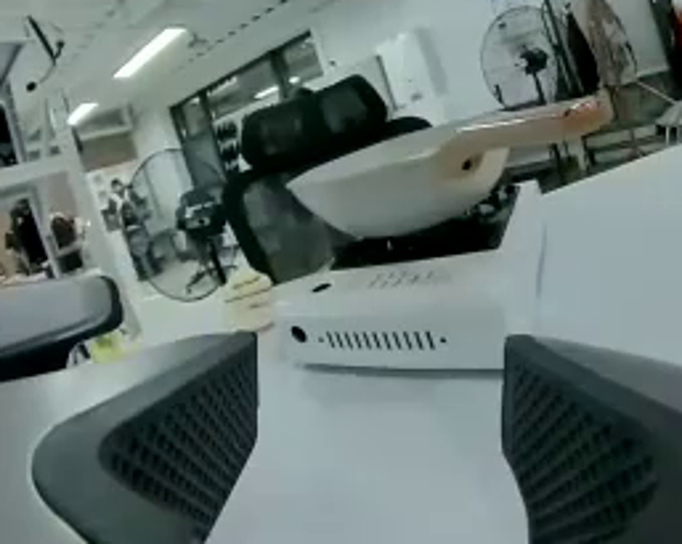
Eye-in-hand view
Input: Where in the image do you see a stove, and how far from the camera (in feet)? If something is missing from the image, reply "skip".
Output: column 394, row 314, 1.2 ft
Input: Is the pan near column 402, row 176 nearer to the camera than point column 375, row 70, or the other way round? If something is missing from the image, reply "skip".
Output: Pretty sure it's the pan near column 402, row 176.
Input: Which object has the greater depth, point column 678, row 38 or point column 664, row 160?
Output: Probably point column 678, row 38.
